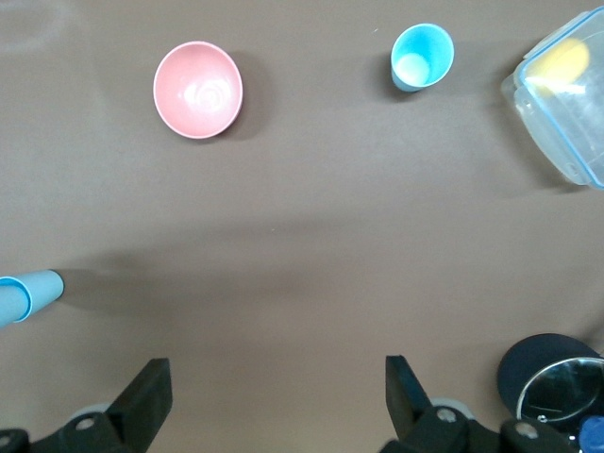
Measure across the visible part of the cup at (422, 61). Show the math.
Physical size: about 9.0 cm
Opposite edges: (422, 24), (422, 88)
Apparent size = 88 - 24 = 64 px
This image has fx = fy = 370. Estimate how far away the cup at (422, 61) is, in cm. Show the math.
Distance from the camera = focal length * physical size / apparent size = 370 * 9.0 / 64 = 52.0 cm
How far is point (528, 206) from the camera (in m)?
0.545
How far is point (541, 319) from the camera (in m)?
0.570
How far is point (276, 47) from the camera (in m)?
0.553
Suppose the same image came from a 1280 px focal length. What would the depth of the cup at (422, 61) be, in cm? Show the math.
Distance from the camera = focal length * physical size / apparent size = 1280 * 9.0 / 64 = 180.0 cm
